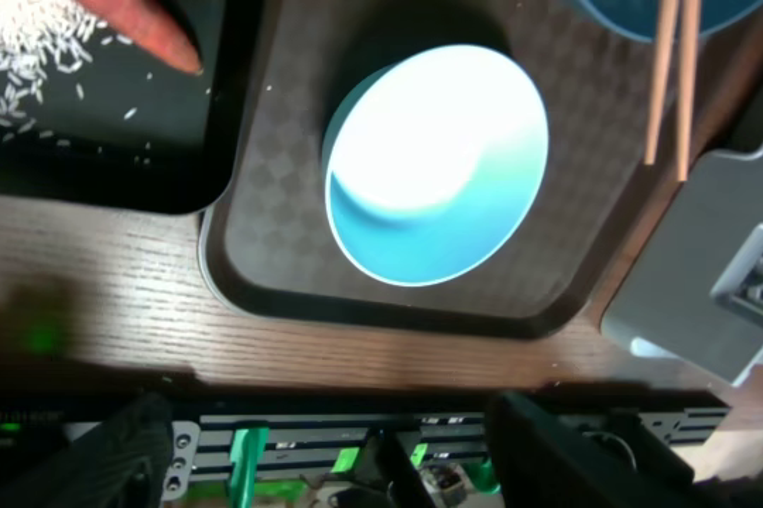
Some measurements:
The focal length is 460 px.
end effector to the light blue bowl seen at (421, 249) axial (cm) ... 17
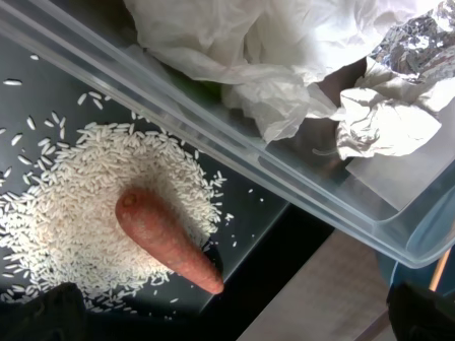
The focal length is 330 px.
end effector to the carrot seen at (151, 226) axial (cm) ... 8
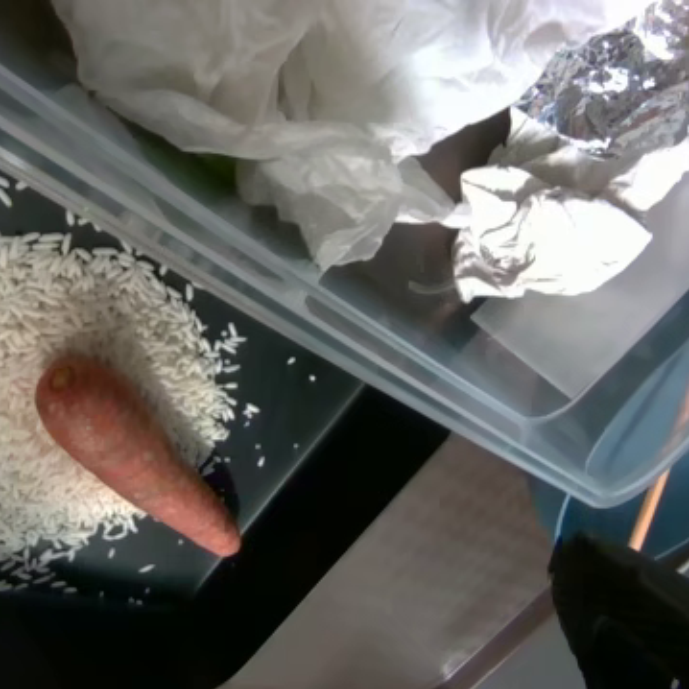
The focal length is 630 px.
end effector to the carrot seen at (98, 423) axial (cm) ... 8
